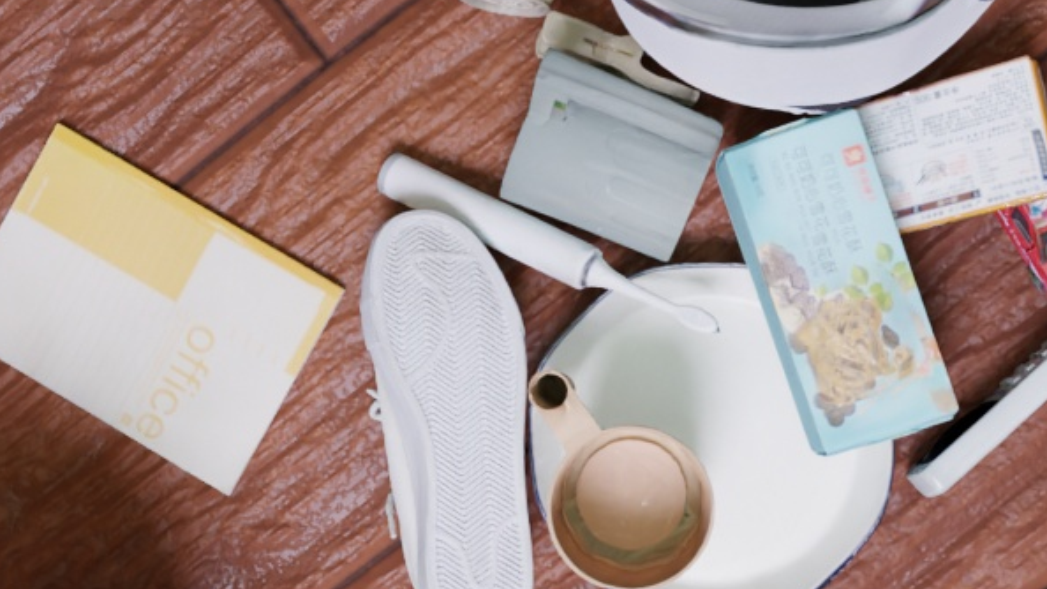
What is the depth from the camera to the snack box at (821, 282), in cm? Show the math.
Edge pixels: (781, 126), (889, 441)
Actual span across the view ≈ 17.8 cm
Apparent span = √((889 − 781)² + (441 − 126)²) = 333 px
Focal length ≈ 1620 px
Depth = focal length × actual span / apparent span = 1620 × 17.8 / 333 = 86.6 cm
